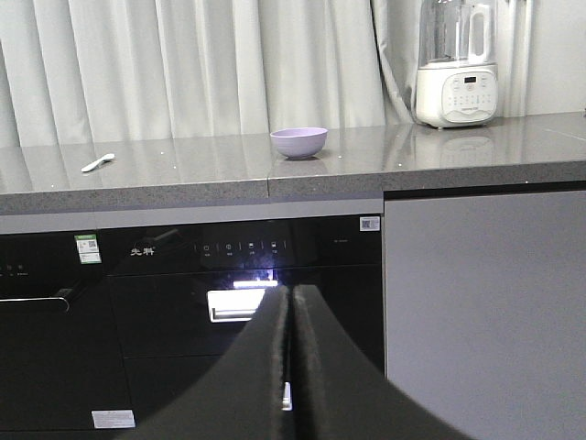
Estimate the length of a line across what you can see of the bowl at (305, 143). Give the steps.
True span: about 11.5 cm
Edge pixels: (273, 143), (324, 143)
Apparent span = 324 - 273 = 51 px
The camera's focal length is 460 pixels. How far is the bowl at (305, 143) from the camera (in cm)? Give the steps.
Depth = focal length * true span / apparent span = 460 * 11.5 / 51 = 103.7 cm
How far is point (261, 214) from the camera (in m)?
0.926
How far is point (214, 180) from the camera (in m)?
0.914
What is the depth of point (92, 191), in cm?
91.4
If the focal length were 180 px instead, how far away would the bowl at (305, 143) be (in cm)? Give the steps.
Depth = focal length * true span / apparent span = 180 * 11.5 / 51 = 40.6 cm
